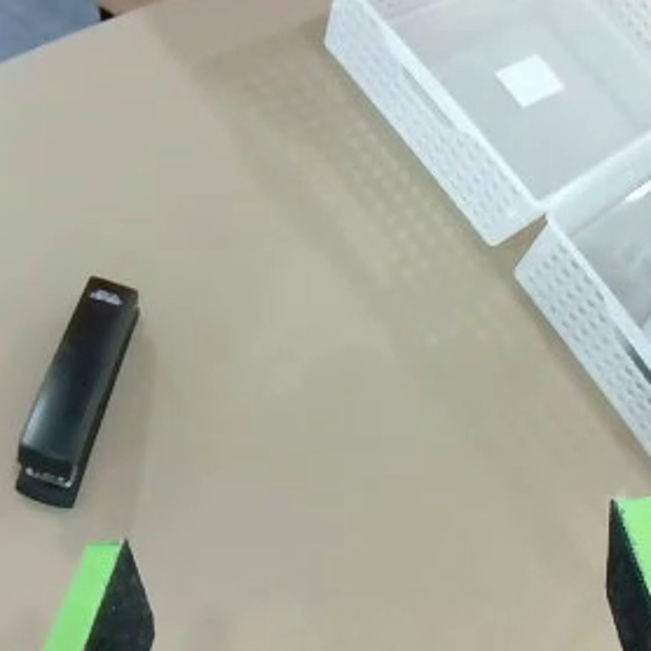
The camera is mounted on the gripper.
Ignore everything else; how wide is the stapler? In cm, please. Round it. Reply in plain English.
3 centimetres
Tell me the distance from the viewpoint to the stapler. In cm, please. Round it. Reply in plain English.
40 centimetres, roughly.
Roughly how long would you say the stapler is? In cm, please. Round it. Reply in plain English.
I'd say 12 centimetres.
